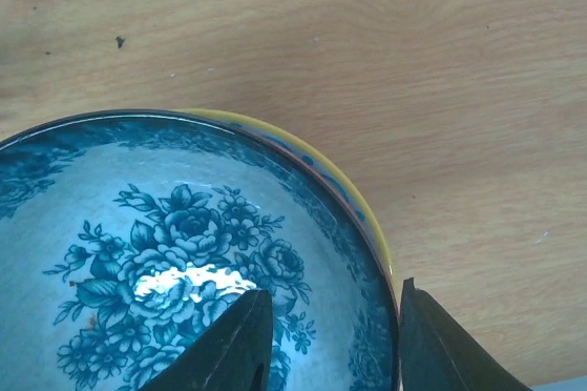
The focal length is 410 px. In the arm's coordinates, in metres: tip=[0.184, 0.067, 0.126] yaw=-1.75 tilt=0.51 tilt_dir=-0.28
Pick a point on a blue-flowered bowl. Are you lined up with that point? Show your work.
Blue-flowered bowl: pixel (143, 217)
Where the gripper would land: (331, 289)
Error right in the image ≈ -0.057 m
Error up in the image ≈ 0.020 m
Image right, in the arm's axes = (cos(yaw), sin(yaw)) = (cos(-1.75), sin(-1.75)) = (-0.178, -0.984)
Image up, in the arm's axes = (-sin(yaw), cos(yaw)) = (0.984, -0.178)
Move = error right * image right + error up * image up = -0.057 * (-0.178, -0.984) + 0.020 * (0.984, -0.178) = (0.030, 0.053) m
Goal = tip + move = (0.184, 0.067) + (0.030, 0.053) = (0.214, 0.120) m
Length of the move = sqrt(0.030^2 + 0.053^2) = 0.061 m
Lined up (within 0.02 m)? 0.061 >= 0.02, so no
